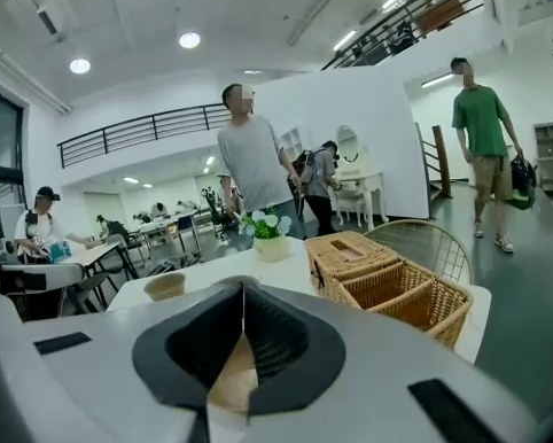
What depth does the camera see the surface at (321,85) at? 2.39m.
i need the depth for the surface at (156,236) 2.92m.
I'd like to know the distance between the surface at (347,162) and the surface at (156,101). 4.95m.
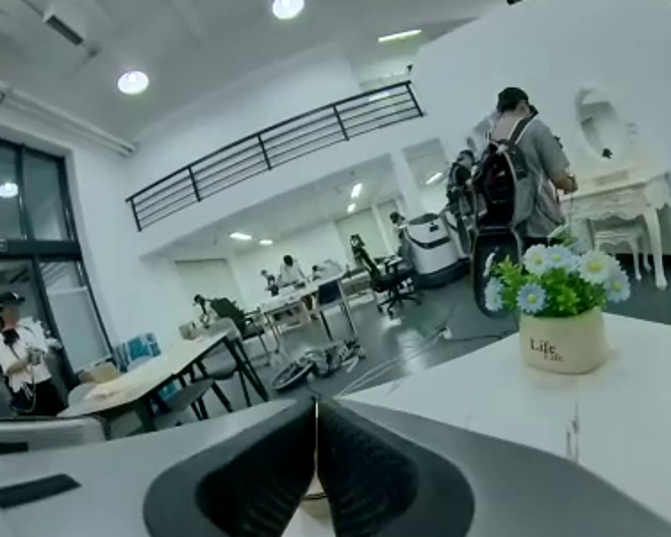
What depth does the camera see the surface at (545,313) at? 0.29m.
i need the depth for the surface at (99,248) 3.61m.
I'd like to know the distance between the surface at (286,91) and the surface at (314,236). 2.75m.
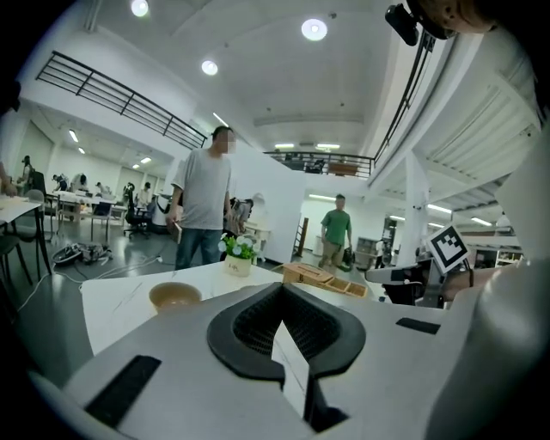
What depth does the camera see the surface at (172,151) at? 3.03m.
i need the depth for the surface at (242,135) 5.07m.
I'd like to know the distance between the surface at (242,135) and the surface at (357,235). 6.29m.
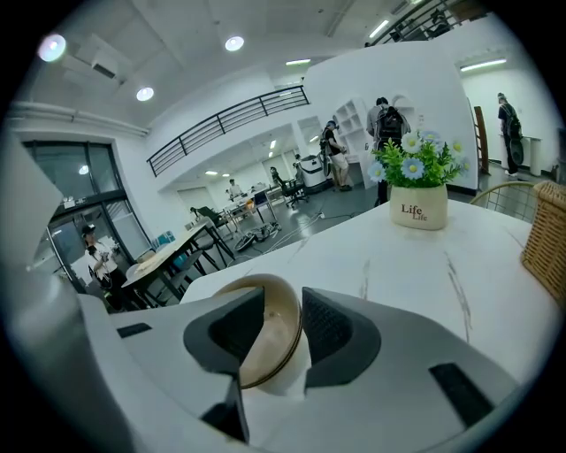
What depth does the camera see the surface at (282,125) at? 3.53m.
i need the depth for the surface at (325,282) 0.18m.
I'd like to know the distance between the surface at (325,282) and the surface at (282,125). 4.56m.
